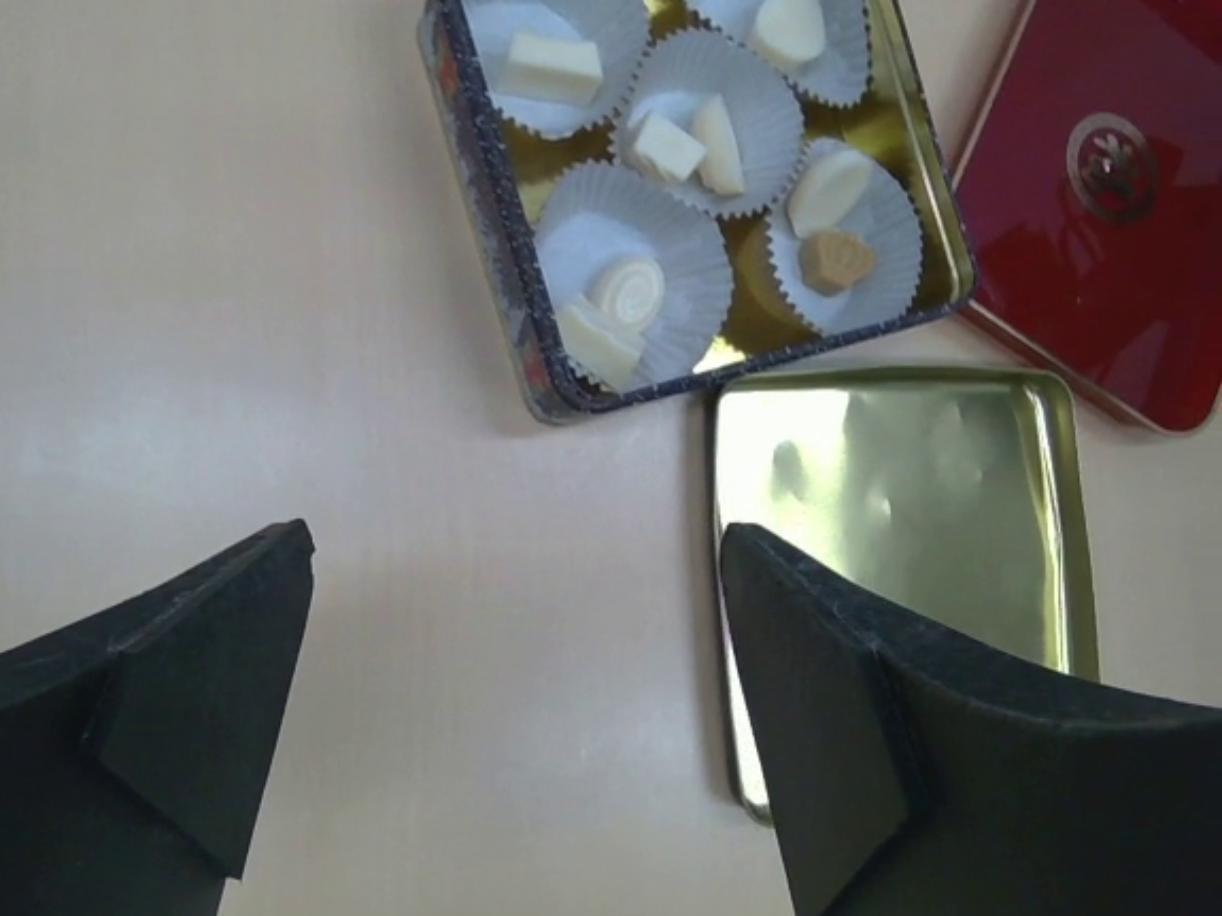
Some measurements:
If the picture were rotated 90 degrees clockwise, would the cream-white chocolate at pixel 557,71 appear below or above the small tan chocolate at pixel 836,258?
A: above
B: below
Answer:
A
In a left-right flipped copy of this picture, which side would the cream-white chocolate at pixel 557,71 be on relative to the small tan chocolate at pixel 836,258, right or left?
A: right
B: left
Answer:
A
